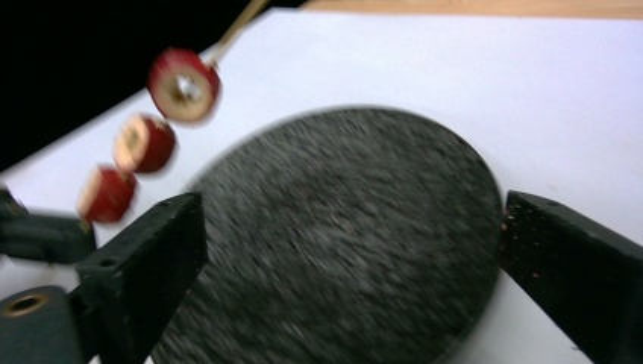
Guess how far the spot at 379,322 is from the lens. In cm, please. 15 cm
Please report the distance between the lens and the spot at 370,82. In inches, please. 12 in
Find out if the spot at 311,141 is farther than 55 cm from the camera Nope
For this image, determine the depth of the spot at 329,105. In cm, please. 31 cm
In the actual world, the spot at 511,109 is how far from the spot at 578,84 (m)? 0.05 m
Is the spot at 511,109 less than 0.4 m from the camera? Yep
